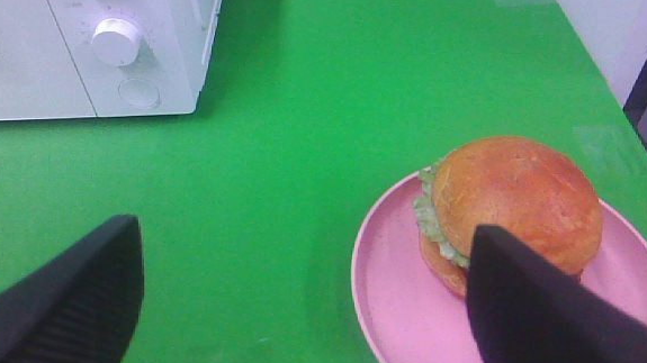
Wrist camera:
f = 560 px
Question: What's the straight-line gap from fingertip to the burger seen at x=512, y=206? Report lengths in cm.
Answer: 23.9

